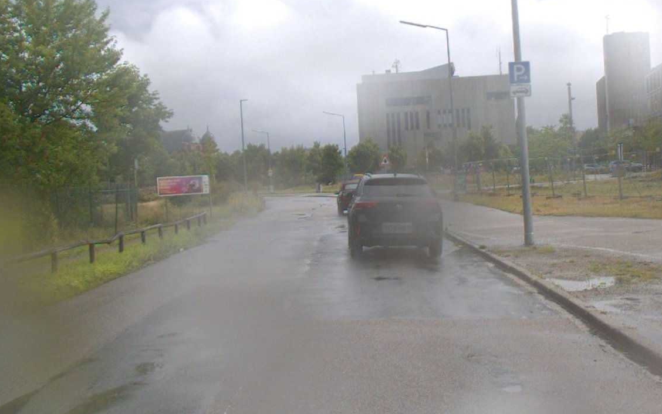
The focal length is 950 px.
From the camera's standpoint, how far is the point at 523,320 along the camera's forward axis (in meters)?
9.59

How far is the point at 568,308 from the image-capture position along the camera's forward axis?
10.5 meters

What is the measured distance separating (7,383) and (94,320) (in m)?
3.13

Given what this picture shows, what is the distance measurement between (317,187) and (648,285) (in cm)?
744

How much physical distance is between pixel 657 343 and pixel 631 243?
28.8ft

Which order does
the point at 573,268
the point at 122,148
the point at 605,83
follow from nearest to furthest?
the point at 573,268, the point at 605,83, the point at 122,148

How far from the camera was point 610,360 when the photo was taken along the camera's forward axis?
25.0 feet

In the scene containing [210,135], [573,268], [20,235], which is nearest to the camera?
[573,268]

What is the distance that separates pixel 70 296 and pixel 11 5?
71.0ft

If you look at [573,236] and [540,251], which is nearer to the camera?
[540,251]

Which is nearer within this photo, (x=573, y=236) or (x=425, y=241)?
(x=425, y=241)

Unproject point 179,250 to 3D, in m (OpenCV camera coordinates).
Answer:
(-3.72, 1.02, 24.00)

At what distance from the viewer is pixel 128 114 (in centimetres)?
4382

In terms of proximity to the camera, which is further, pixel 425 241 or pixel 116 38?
pixel 116 38

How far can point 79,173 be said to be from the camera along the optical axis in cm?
3157

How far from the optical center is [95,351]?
883 centimetres

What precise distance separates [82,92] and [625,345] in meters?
30.2

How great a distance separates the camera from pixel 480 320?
31.5 feet

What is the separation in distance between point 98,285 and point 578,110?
927 centimetres

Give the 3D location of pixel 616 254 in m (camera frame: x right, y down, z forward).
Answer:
(4.44, 0.71, 14.43)

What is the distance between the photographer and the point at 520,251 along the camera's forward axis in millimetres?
16304

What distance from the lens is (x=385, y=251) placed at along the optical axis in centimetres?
1724

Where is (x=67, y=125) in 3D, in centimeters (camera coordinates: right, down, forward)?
(-914, -274, 3419)
